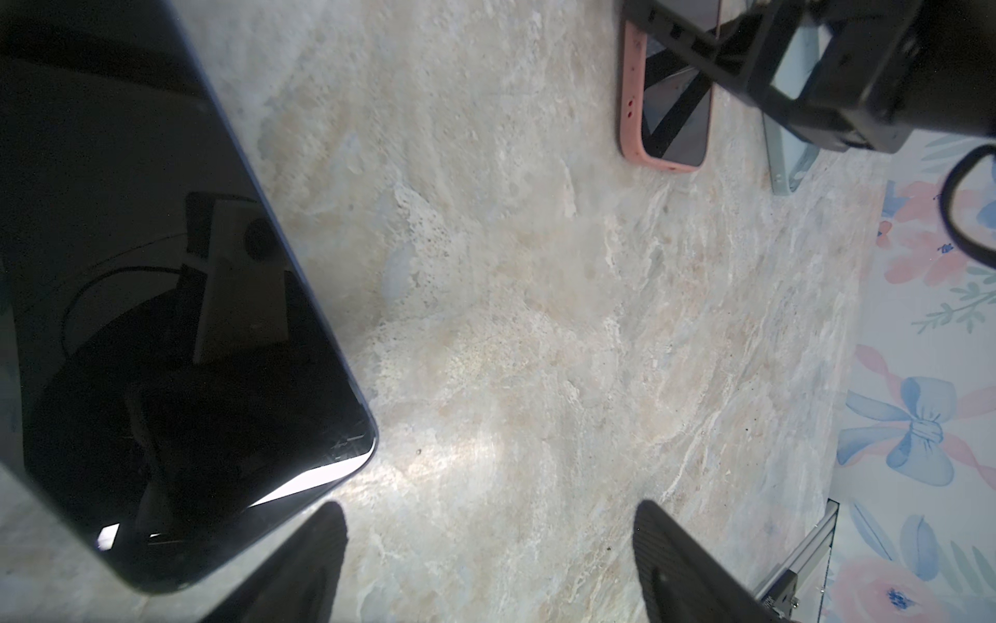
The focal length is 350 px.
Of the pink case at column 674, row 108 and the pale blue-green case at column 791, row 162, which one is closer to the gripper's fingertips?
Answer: the pink case
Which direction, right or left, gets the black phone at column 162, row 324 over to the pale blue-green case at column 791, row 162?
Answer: right
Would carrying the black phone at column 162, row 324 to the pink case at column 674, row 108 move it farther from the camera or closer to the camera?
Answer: farther
